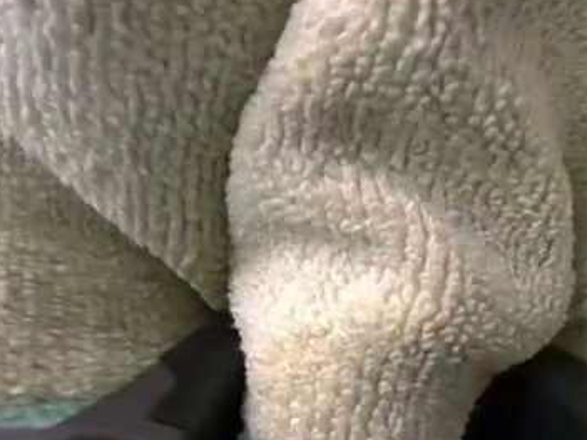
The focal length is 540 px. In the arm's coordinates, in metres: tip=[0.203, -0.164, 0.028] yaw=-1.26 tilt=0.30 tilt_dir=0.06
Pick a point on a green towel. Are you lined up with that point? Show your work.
Green towel: at (362, 410)
Spot straight below the gripper: (364, 323)
Gap right in the image ≈ -0.007 m
Gap up in the image ≈ 0.000 m
Image right, in the arm's axes = (cos(yaw), sin(yaw)) = (cos(-1.26), sin(-1.26)) = (0.306, -0.952)
Image up, in the arm's axes = (-sin(yaw), cos(yaw)) = (0.952, 0.306)
Move = gap right × image right + gap up × image up = -0.007 × (0.306, -0.952) + 0.000 × (0.952, 0.306) = (-0.002, 0.007) m
New position = tip + move = (0.203, -0.164) + (-0.002, 0.007) = (0.201, -0.157) m
Distance to move = √((-0.002)² + 0.007²) = 0.007 m
Lined up (within 0.02 m)? 0.007 < 0.02, so yes
